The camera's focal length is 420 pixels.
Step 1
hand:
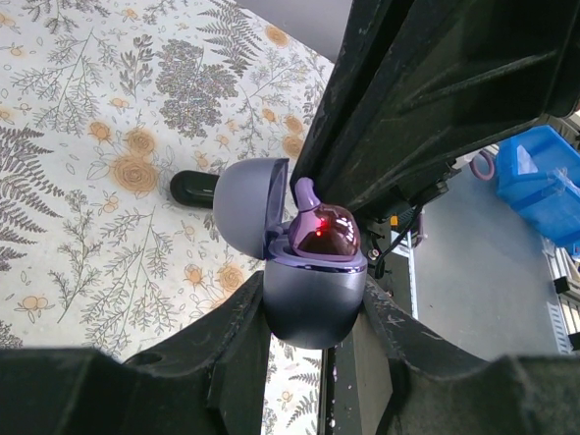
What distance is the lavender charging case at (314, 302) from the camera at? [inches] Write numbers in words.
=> four inches
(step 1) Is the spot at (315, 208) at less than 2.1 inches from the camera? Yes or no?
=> no
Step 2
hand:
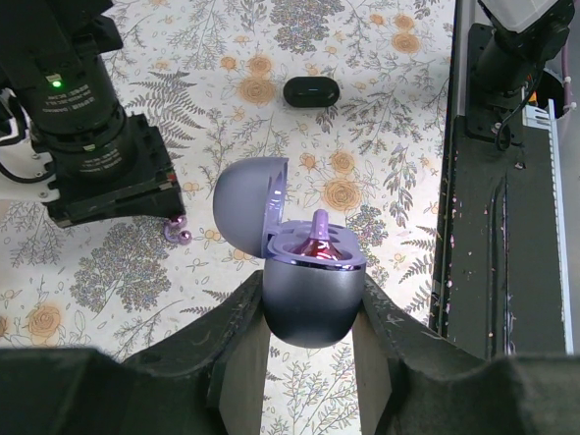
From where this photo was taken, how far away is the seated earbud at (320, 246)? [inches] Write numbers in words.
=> four inches
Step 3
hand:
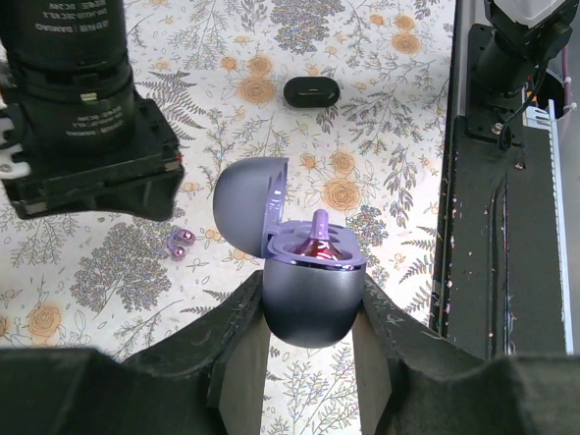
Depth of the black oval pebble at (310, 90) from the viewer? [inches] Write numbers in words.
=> twenty inches
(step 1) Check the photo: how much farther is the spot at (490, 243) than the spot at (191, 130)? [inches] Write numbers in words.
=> nine inches
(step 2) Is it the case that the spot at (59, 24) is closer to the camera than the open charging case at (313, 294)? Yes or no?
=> no
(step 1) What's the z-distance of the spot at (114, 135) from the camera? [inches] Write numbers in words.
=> seventeen inches
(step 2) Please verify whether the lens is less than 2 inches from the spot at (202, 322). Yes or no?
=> no
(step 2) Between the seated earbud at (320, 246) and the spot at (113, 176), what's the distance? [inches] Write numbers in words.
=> eleven inches
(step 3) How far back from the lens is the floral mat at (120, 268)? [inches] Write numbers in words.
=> sixteen inches
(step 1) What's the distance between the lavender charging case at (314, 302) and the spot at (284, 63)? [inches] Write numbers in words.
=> twenty-four inches
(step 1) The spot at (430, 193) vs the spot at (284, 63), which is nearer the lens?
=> the spot at (430, 193)
